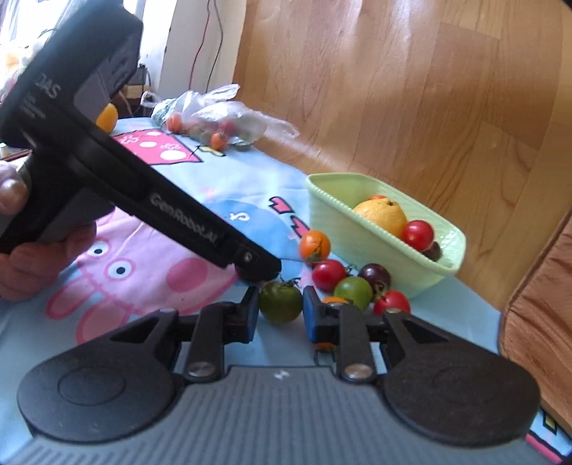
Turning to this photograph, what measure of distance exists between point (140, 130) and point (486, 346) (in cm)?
60.2

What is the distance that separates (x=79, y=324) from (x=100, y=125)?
0.397 m

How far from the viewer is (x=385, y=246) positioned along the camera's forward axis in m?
0.197

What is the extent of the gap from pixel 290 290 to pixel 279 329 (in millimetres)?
39

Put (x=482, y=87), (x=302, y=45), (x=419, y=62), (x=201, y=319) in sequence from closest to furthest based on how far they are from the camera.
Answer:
(x=201, y=319) → (x=482, y=87) → (x=419, y=62) → (x=302, y=45)

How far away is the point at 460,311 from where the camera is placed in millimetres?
214

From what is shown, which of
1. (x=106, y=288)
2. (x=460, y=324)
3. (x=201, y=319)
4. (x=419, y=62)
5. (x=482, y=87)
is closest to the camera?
(x=201, y=319)

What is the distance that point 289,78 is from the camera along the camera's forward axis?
1.514 feet

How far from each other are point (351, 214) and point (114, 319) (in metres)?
0.184

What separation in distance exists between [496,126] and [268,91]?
17.31 inches

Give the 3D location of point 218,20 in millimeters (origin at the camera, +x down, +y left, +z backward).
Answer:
(-578, 164, -559)

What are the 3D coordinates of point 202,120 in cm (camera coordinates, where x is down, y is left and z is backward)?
(-18.9, 13.2, -42.2)

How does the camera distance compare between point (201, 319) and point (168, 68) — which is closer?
point (201, 319)

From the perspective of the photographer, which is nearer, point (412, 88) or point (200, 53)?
point (412, 88)

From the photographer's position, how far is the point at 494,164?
24.3 cm

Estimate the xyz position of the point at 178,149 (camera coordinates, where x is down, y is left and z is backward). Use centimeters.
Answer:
(-12.3, 15.4, -38.0)

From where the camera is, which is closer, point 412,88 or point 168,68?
point 412,88

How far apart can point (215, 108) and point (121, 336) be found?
1.406ft

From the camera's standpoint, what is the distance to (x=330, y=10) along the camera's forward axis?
0.343 meters

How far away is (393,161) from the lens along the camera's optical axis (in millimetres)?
358

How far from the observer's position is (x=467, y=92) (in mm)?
235

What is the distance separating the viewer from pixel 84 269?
0.487 feet

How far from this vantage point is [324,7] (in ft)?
1.145
